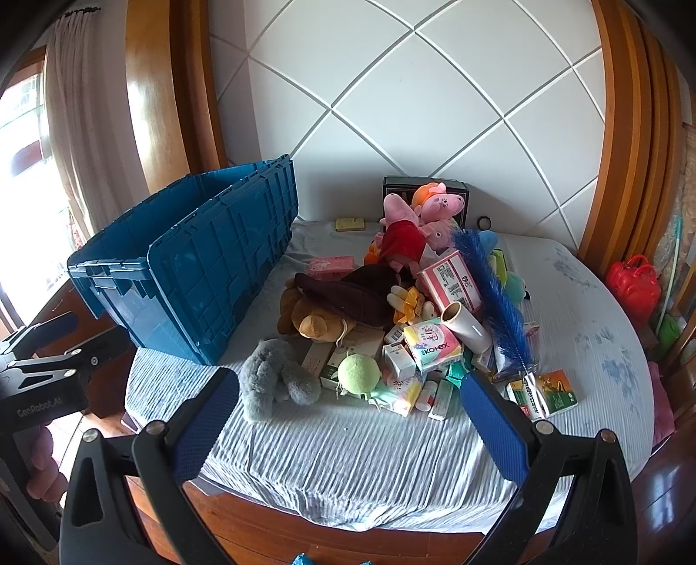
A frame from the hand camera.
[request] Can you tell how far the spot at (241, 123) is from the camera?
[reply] 83.4cm
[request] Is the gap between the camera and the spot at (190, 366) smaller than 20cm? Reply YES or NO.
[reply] NO
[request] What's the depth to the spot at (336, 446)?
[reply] 37.8cm
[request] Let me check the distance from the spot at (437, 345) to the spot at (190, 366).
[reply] 51.7cm
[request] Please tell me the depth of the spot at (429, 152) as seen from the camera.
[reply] 80.5cm
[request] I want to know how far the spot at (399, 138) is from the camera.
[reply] 79.7cm
